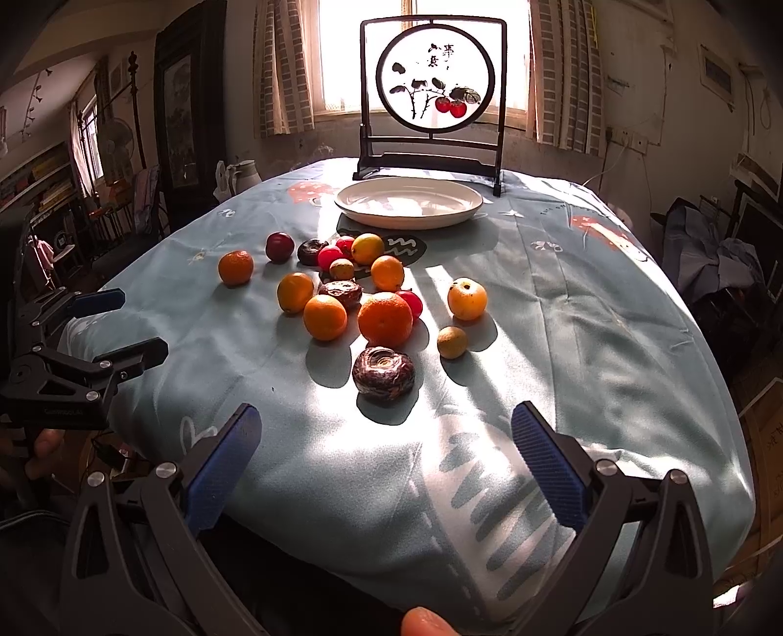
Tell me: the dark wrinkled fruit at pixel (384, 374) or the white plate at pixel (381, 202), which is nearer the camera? the dark wrinkled fruit
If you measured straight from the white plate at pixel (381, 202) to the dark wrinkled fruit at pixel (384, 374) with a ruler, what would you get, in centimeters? 42.4 cm
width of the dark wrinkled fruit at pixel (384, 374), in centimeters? 4.5 cm
